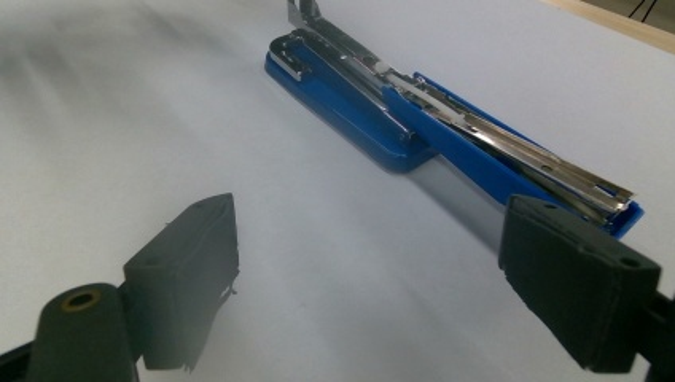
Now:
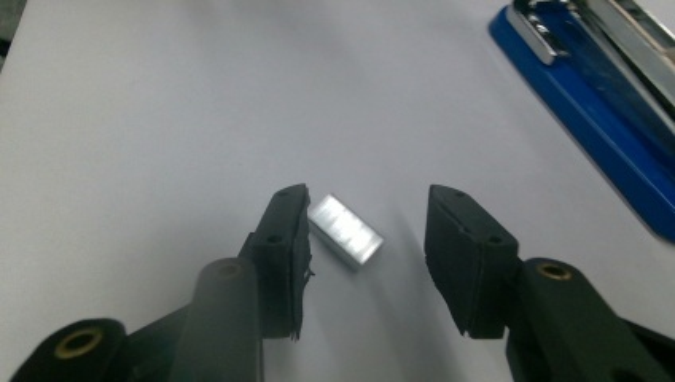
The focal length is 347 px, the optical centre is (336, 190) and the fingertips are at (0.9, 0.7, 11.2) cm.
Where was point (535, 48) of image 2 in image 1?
[291, 73]
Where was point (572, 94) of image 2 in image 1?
[320, 96]
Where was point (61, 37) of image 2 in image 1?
out of view
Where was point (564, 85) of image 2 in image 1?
[313, 90]
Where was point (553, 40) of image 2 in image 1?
[298, 65]
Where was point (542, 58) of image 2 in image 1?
[296, 78]
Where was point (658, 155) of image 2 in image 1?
[373, 118]
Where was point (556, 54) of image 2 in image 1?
[301, 73]
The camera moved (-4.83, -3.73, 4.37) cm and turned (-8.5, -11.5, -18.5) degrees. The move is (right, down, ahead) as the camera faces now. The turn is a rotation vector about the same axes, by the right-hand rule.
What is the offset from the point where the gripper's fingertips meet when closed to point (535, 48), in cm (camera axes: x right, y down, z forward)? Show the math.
Same point in image 1: (291, 73)
Lens distortion: small
With the camera's turn undone = (291, 73) rotated by (8.5, 11.5, 18.5) degrees = (410, 15)
Shift in x = 410 - 535 = -125 px
Pixels from centre = 410 - 336 = 74 px
Depth = (focal length · move right - pixels from centre · move ahead) / shift = (347 · (-4.83) - 74 · 4.37) / (-125) = (-1676.01 - 323.38) / (-125) = -1999.39 / (-125) = 16.0 cm
Right of the camera = (x - centre x) · depth / focal length = (535 - 336) · 16.0 / 347 = 9.2 cm
Down from the camera = (y - centre y) · depth / focal length = (48 - 190) · 16.0 / 347 = -6.5 cm
From the fingertips = (right, down, depth) - fingertips = (9.2, -6.5, 16.0) - (0.9, 0.7, 11.2) = (8.3, -7.2, 4.8) cm
Would the fingertips close on that exact spot? no
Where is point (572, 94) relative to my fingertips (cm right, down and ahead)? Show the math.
Same point in image 1: (320, 96)
Lens distortion: small
With the camera's turn undone = (320, 96) rotated by (8.5, 11.5, 18.5) degrees = (432, 48)
Shift in x = 432 - 572 = -140 px
Pixels from centre = 432 - 336 = 96 px
Depth = (focal length · move right - pixels from centre · move ahead) / shift = (347 · (-4.83) - 96 · 4.37) / (-140) = (-1676.01 - 419.52) / (-140) = -2095.53 / (-140) = 15.0 cm
Right of the camera = (x - centre x) · depth / focal length = (572 - 336) · 15.0 / 347 = 10.2 cm
Down from the camera = (y - centre y) · depth / focal length = (94 - 190) · 15.0 / 347 = -4.1 cm
From the fingertips = (right, down, depth) - fingertips = (10.2, -4.1, 15.0) - (0.9, 0.7, 11.2) = (9.3, -4.8, 3.8) cm
Would the fingertips close on that exact spot? no
